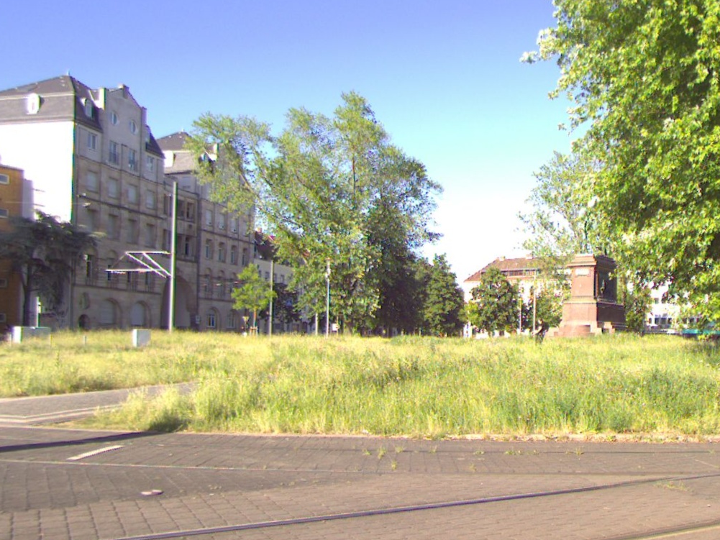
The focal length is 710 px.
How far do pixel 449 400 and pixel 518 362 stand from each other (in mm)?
5401

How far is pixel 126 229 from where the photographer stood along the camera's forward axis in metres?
78.1

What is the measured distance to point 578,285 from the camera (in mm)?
47914

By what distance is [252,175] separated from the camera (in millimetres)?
63648

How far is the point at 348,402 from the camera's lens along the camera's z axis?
10.8 m

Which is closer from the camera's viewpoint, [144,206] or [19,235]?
[19,235]

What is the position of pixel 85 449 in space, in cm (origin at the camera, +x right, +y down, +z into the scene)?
(-303, 194, 817)

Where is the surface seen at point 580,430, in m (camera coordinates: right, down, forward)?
(3.11, 2.16, 9.56)

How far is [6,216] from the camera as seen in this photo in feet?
207

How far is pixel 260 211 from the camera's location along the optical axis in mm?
61893

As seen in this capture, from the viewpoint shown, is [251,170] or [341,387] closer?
[341,387]

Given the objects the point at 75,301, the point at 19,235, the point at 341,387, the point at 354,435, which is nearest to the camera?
the point at 354,435

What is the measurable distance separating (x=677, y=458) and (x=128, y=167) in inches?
3007

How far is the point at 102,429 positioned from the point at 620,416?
282 inches

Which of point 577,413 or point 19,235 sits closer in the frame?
point 577,413

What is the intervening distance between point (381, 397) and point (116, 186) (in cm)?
7032

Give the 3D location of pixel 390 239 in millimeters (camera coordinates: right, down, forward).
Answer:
(3031, -2651, 66342)

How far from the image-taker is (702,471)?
22.8 feet

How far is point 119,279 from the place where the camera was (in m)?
76.1

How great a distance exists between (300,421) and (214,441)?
4.86 ft

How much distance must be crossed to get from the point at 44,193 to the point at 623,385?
225ft

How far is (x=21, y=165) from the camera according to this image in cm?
7195

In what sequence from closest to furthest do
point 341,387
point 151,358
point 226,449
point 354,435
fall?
point 226,449 → point 354,435 → point 341,387 → point 151,358
